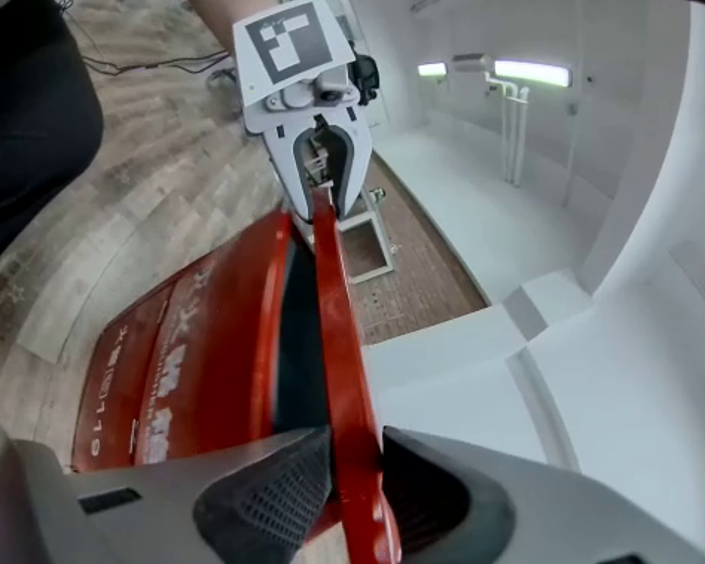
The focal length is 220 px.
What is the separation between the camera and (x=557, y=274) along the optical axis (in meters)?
1.470

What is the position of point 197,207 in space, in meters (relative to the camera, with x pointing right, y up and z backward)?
(-0.648, 0.331, -0.840)

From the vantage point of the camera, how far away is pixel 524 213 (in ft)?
7.587

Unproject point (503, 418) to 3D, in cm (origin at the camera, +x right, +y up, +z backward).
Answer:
(109.9, -94.9, -123.5)

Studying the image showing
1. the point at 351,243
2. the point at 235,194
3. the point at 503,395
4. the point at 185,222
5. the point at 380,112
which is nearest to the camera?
the point at 185,222

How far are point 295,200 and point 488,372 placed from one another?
1.870 meters

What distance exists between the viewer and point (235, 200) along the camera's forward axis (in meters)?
1.169

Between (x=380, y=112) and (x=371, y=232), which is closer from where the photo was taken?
(x=371, y=232)

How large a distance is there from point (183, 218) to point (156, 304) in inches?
24.91

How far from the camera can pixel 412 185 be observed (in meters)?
3.446

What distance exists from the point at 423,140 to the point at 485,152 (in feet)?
5.208

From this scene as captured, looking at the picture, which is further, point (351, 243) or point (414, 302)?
point (351, 243)

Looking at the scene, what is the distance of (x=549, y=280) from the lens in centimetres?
146.3

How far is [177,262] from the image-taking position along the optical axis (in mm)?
656

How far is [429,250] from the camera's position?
2584 mm

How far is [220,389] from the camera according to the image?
140mm

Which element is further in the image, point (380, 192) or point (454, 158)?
point (454, 158)

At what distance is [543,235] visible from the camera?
79.67 inches

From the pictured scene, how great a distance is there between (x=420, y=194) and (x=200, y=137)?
2900mm

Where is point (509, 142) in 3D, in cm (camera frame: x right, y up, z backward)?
(205.4, 195.0, -247.6)

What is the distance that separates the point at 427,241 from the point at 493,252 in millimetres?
797

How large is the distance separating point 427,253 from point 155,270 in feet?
8.178

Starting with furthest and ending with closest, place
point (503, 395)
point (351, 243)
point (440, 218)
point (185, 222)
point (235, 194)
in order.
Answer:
1. point (351, 243)
2. point (440, 218)
3. point (503, 395)
4. point (235, 194)
5. point (185, 222)
